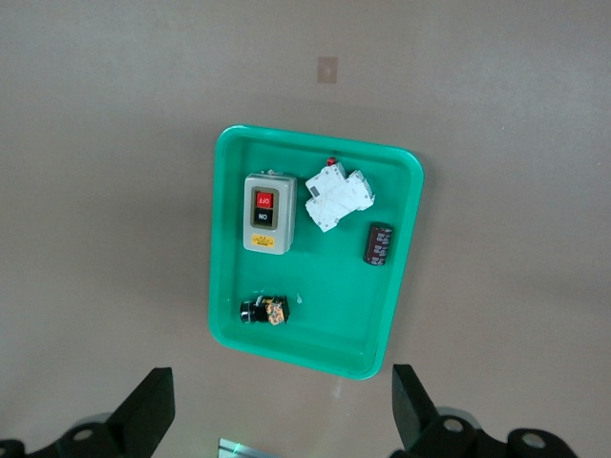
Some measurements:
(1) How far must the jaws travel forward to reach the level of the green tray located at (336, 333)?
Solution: Something like 14.8 in.
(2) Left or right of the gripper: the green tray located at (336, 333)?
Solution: Looks like right.
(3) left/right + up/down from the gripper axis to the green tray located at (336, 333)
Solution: Move the gripper 2.0 in to the right and 4.7 in down.
